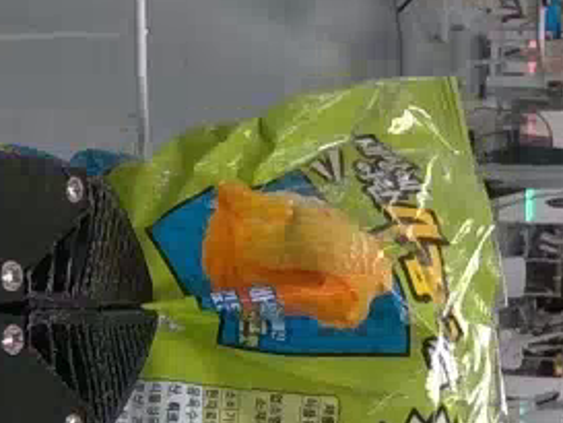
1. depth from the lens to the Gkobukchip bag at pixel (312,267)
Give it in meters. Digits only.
0.203
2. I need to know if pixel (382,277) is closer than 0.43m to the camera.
Yes
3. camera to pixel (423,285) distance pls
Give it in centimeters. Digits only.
20.6
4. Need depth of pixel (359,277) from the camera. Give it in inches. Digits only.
7.9
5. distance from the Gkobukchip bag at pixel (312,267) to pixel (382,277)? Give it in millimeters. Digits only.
18
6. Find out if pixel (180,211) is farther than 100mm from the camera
Yes
